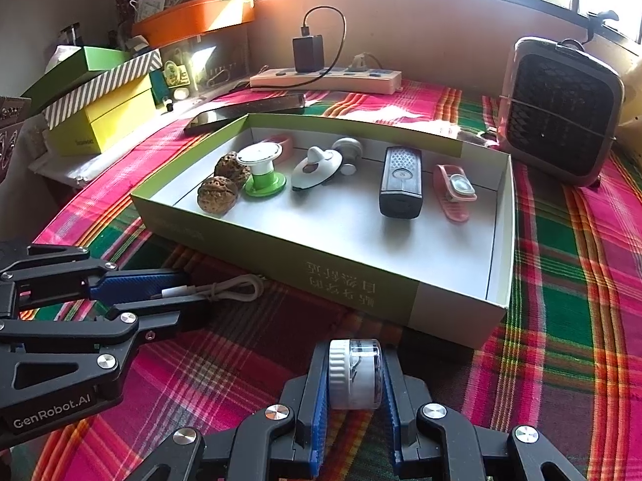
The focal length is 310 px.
On the screen, which way vertically is the small round jar from the power strip? Up or down?
down
Compared with the black charger, is the small round jar down or up in the picture?
down
If the small heater were picked up and set down at the power strip, which way would it have moved across the image: left or right?
left
If the robot picked up the small heater, would it need to carry it left or right to reach the small round jar?
left
From the viewpoint of the camera, is the small heater to the right or left of the black charger?
right
camera-relative depth of the small round jar versus the power strip: closer or farther?
closer
